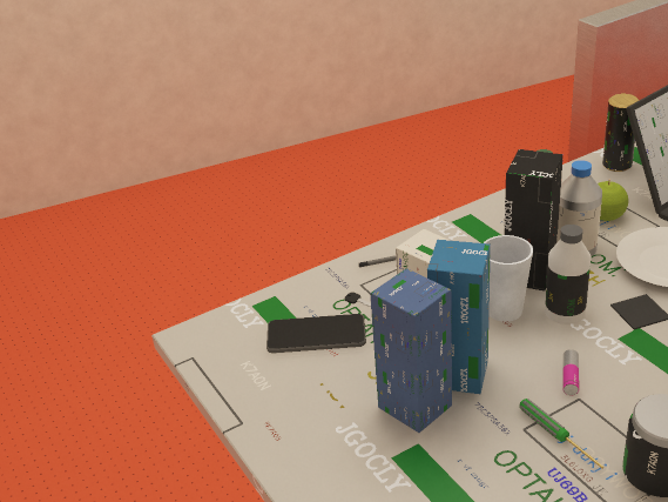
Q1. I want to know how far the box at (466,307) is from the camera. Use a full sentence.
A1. The distance from the camera to the box at (466,307) is 1.17 metres.

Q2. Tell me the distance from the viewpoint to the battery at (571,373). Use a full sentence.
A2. By my estimate, the battery at (571,373) is 1.23 metres from the camera.

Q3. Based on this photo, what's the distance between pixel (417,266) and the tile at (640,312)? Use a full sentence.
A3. The Euclidean distance from pixel (417,266) to the tile at (640,312) measures 0.33 metres.

